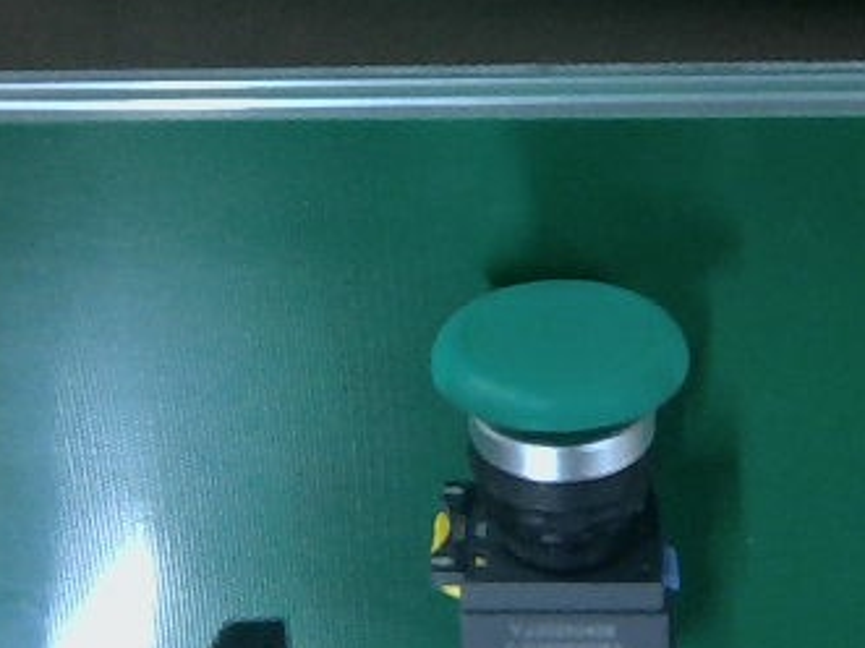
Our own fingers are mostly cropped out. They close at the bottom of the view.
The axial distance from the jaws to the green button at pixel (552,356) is 3.0 cm.
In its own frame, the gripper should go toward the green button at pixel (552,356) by 1.3 cm left and 3.1 cm up.
